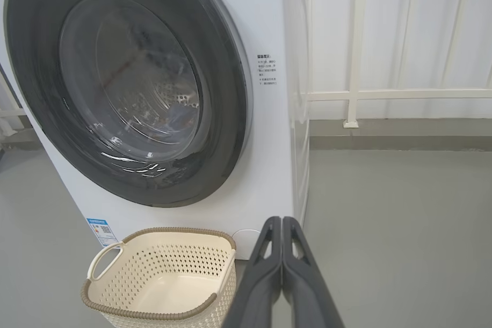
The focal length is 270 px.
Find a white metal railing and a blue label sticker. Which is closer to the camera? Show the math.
White metal railing: at (355, 94), depth ≈ 111.9 cm
Blue label sticker: at (100, 226), depth ≈ 70.5 cm
Compare the depths: 70.5 < 111.9
Closer to the camera: blue label sticker
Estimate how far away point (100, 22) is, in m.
0.454
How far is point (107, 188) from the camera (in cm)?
58.0
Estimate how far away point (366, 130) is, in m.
1.249
